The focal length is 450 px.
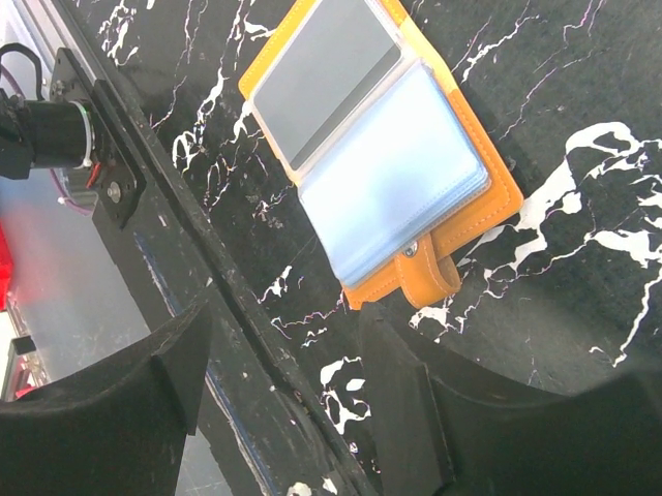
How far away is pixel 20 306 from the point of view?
0.705 metres

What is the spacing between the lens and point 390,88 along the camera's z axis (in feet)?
0.678

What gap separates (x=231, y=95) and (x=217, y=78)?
0.059 feet

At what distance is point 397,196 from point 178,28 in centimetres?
22.6

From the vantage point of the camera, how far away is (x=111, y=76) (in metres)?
0.389

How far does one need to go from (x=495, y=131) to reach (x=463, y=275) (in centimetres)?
6.4

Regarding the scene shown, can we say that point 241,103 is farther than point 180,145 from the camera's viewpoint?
No

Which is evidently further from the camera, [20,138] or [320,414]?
[20,138]

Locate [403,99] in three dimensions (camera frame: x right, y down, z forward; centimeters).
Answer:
(3.1, -6.5, 20.1)

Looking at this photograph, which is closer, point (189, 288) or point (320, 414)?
point (320, 414)

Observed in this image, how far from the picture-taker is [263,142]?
0.280 metres

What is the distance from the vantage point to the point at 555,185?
183 millimetres

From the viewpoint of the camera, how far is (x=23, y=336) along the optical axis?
702mm

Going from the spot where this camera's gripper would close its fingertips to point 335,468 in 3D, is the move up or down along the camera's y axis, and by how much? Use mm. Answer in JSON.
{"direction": "down", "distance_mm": 124}

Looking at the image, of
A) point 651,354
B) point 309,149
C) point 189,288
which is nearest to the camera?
point 651,354

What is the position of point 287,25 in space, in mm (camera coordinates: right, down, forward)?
(-25, -122, 244)

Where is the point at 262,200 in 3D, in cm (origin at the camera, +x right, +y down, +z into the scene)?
(-4.5, -3.1, 28.9)

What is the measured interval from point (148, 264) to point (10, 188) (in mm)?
407

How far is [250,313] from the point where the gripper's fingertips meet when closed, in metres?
0.177

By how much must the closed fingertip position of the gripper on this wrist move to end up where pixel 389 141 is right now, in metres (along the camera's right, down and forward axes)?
(0.041, -0.069, 0.057)

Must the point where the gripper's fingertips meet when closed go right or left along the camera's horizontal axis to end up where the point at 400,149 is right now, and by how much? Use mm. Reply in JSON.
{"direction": "right", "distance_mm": 46}

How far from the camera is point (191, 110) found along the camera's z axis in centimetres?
32.1

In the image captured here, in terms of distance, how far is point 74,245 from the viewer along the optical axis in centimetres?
50.6

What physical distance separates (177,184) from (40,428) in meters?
0.327

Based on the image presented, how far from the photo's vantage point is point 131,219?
1.343 feet

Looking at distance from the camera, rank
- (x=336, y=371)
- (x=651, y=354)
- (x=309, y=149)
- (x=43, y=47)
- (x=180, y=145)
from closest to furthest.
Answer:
(x=651, y=354), (x=309, y=149), (x=336, y=371), (x=180, y=145), (x=43, y=47)
